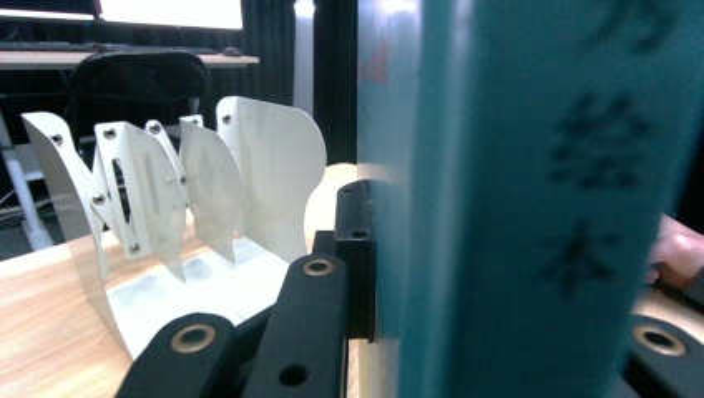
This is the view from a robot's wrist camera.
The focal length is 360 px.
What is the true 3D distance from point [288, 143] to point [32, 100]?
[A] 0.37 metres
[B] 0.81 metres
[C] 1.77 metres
[C]
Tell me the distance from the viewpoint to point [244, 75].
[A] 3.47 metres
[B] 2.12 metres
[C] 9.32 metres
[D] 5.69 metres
[B]
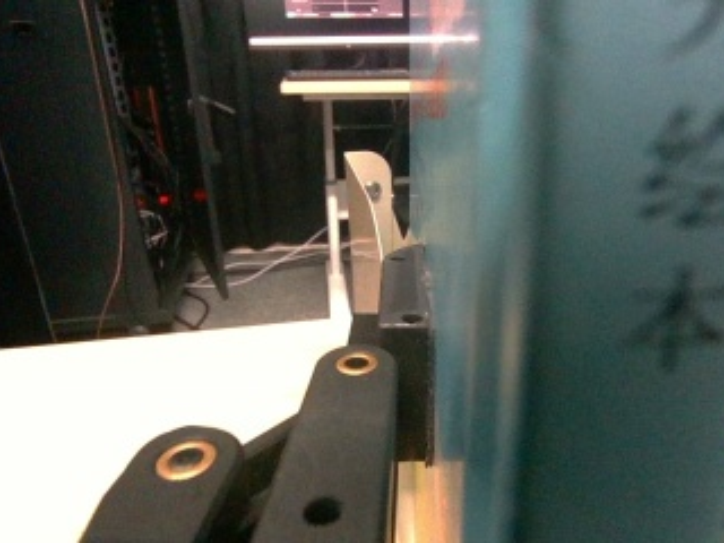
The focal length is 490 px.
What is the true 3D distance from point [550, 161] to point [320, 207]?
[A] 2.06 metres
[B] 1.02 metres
[A]
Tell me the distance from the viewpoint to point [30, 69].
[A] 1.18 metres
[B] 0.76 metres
[A]
